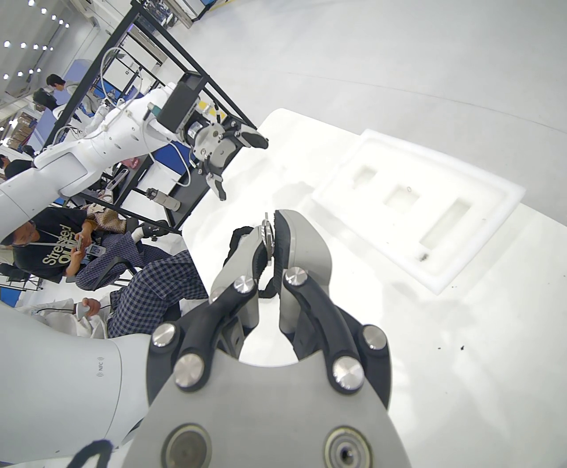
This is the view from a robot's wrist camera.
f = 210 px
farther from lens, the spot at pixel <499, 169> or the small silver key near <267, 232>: the spot at pixel <499, 169>
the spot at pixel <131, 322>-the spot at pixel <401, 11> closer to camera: the spot at pixel <131, 322>
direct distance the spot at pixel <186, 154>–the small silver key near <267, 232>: 2.08 metres
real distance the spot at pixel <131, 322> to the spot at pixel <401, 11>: 2.61 metres
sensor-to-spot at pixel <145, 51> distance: 3.97 metres
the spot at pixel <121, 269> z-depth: 1.20 metres
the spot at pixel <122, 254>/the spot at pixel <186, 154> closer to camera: the spot at pixel <122, 254>
